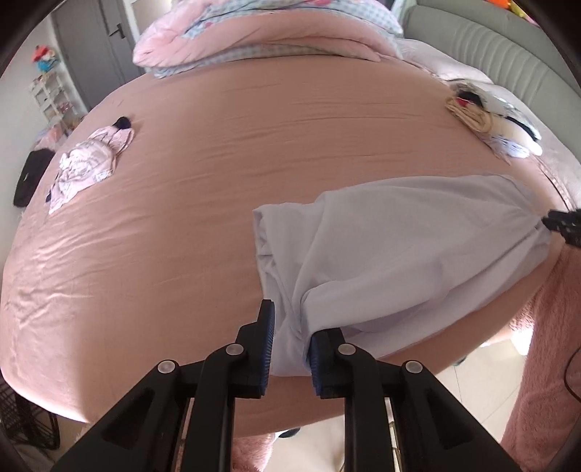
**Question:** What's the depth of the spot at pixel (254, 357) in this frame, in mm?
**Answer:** I'd estimate 71 millimeters.

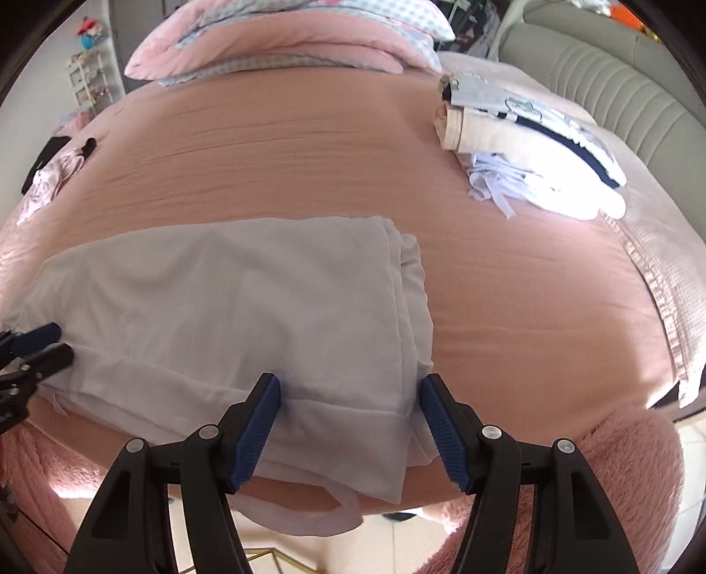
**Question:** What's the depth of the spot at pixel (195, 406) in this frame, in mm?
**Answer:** I'd estimate 116 millimeters.

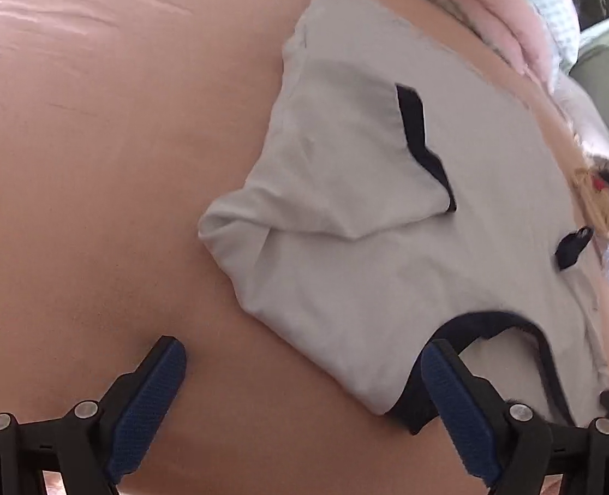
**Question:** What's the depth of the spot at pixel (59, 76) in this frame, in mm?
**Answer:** I'd estimate 139 millimeters.

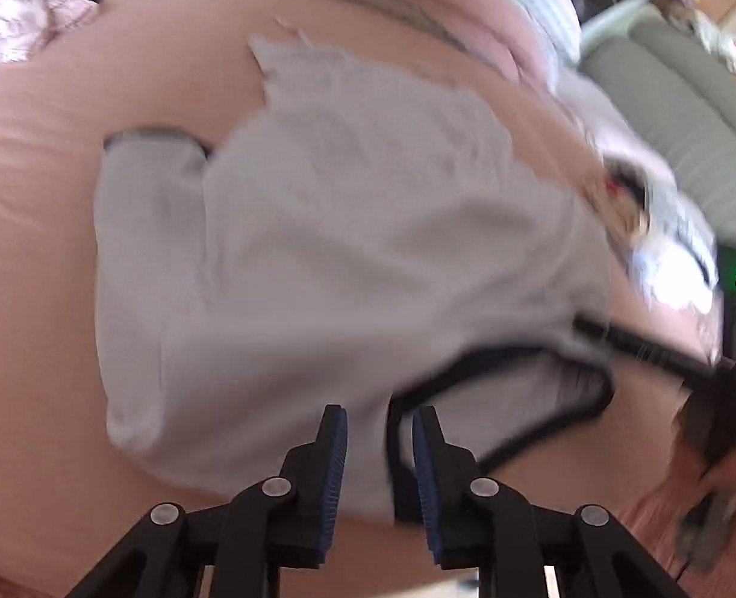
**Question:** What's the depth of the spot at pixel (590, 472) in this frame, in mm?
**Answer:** I'd estimate 199 millimeters.

